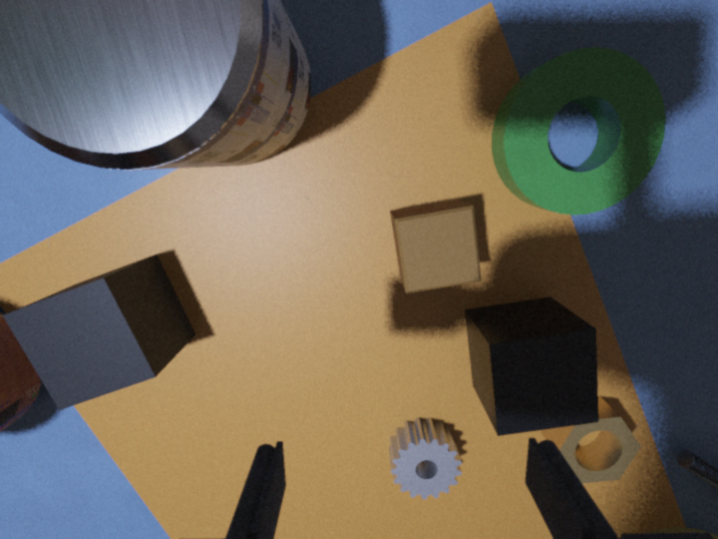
Q1. What depth would a depth sensor at the camera report for the block @ (436, 246)? Reply in plain English.
A1. The distance from the camera to the block @ (436, 246) is 0.186 metres.

Q2. Please tell me the depth of the gear @ (422, 447) as seen from the camera. Reply in plain English.
A2. The gear @ (422, 447) appears at a camera distance of 0.227 metres.

Q3. What's the camera depth reading for the can @ (154, 80)? Reply in plain English.
A3. The camera's distance to the can @ (154, 80) comes out to 0.100 metres.

